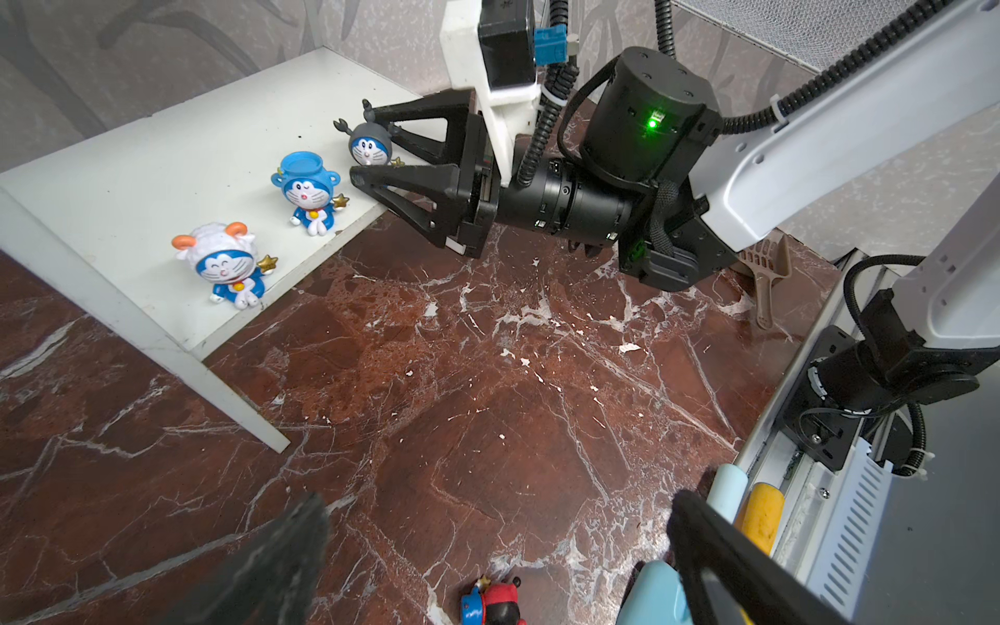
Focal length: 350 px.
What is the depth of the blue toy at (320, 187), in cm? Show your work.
Real size ≈ 3.3 cm
Edge pixels: (291, 201), (340, 179)
Apparent size = sqrt((340 - 291)^2 + (201 - 179)^2) = 54 px
Distance from the camera = focal length * real size / apparent size = 350 * 3.3 / 54 = 21.4 cm
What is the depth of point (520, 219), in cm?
26.5
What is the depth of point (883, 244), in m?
0.575
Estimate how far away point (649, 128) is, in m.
0.210
